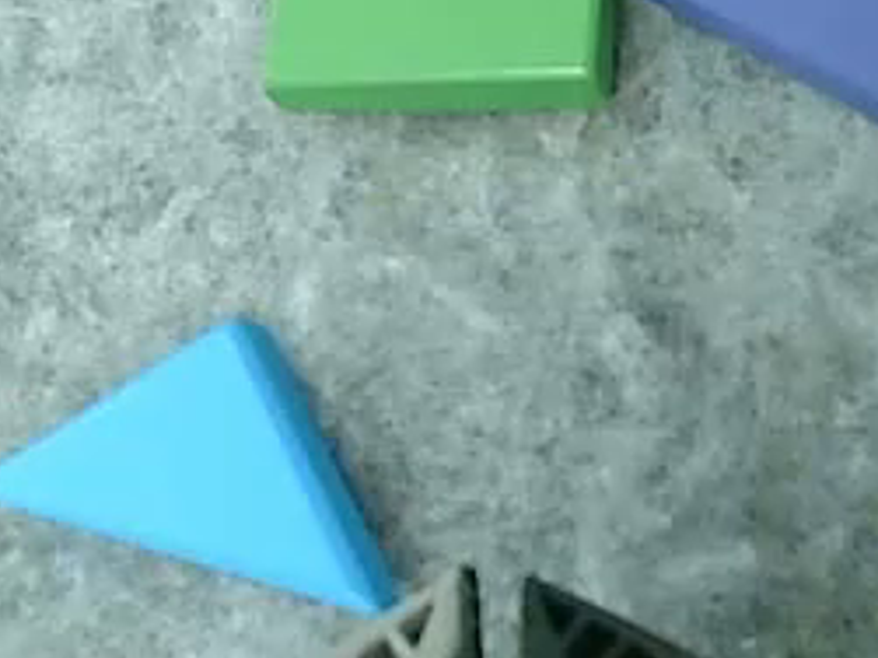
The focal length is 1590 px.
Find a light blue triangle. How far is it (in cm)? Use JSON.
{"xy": [190, 470], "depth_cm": 15.2}
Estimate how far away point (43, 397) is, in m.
0.163
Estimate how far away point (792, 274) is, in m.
0.153
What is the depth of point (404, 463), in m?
0.156
